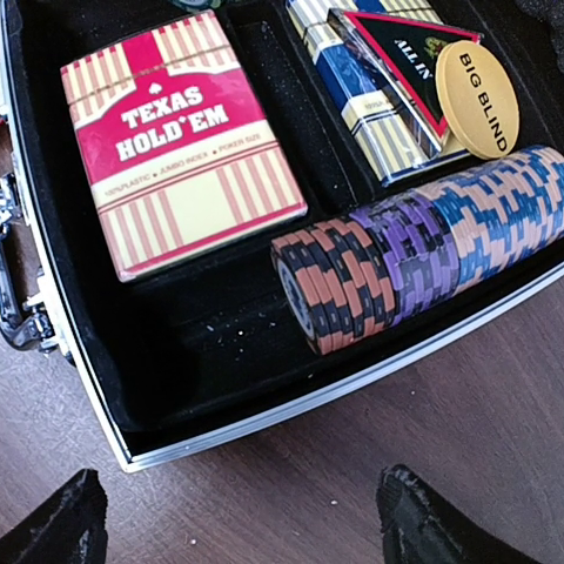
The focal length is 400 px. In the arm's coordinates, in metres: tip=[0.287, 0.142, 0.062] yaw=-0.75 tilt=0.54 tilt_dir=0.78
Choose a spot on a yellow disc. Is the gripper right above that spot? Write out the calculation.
Yellow disc: pixel (475, 99)
Going straight down, the gripper lands at: (240, 440)
Gap right in the picture ≈ 0.087 m
Gap up in the picture ≈ 0.121 m
Picture right, in the arm's axes = (cos(yaw), sin(yaw)) = (cos(-0.75), sin(-0.75)) = (0.732, -0.682)
Picture up, in the arm's axes = (-sin(yaw), cos(yaw)) = (0.682, 0.732)
Move = gap right × picture right + gap up × picture up = 0.087 × (0.732, -0.682) + 0.121 × (0.682, 0.732) = (0.146, 0.029) m
Goal = tip + move = (0.287, 0.142) + (0.146, 0.029) = (0.433, 0.171) m
Length of the move = √(0.146² + 0.029²) = 0.149 m
Lined up (within 0.02 m)? 0.149 ≥ 0.02, so no
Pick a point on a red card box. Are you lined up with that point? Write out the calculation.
Red card box: pixel (180, 141)
Going straight down, the gripper lands at: (240, 440)
Gap right in the picture ≈ -0.018 m
Gap up in the picture ≈ 0.105 m
Picture right, in the arm's axes = (cos(yaw), sin(yaw)) = (cos(-0.75), sin(-0.75)) = (0.732, -0.682)
Picture up, in the arm's axes = (-sin(yaw), cos(yaw)) = (0.682, 0.732)
Move = gap right × picture right + gap up × picture up = -0.018 × (0.732, -0.682) + 0.105 × (0.682, 0.732) = (0.058, 0.089) m
Goal = tip + move = (0.287, 0.142) + (0.058, 0.089) = (0.345, 0.231) m
Length of the move = √(0.058² + 0.089²) = 0.106 m
Lined up (within 0.02 m)? 0.106 ≥ 0.02, so no
